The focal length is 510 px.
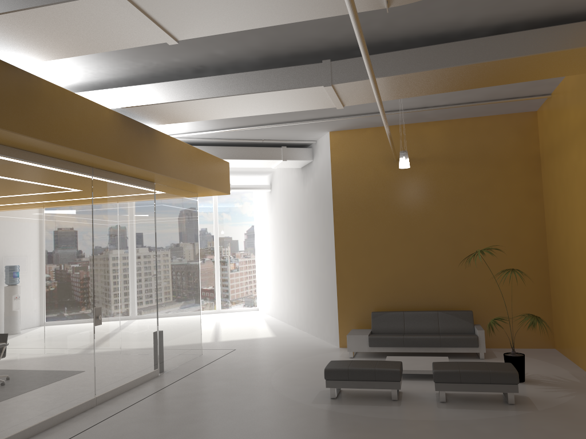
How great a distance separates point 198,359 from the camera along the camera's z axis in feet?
32.2

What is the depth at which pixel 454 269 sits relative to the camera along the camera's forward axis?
993 centimetres

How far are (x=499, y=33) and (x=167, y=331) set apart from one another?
6.91 m

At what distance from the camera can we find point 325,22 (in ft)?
18.4

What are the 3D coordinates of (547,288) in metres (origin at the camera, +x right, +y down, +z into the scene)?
(4.76, 1.29, 9.51)

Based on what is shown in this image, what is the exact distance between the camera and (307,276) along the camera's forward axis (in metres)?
12.4

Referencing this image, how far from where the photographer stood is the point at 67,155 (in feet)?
20.7

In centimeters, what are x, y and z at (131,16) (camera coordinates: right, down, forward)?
(-143, -180, 450)

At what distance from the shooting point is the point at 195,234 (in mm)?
10246

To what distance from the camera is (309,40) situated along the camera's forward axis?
6102 millimetres

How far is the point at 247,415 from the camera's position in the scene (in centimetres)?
620

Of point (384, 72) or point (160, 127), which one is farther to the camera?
point (160, 127)

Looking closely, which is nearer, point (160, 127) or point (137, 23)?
point (137, 23)

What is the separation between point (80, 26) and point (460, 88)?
15.3ft

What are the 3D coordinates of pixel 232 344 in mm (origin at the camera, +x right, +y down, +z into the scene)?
(-1352, 2787, 11262)

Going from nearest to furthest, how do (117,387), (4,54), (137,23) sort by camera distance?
1. (137,23)
2. (4,54)
3. (117,387)

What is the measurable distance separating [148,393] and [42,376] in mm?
1815

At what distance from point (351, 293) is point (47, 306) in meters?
5.98

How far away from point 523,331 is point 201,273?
11092 mm

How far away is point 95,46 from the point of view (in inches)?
200

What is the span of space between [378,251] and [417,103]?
10.1 feet

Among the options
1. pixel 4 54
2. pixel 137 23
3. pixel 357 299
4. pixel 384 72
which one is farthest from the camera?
pixel 357 299

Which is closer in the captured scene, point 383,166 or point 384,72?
point 384,72
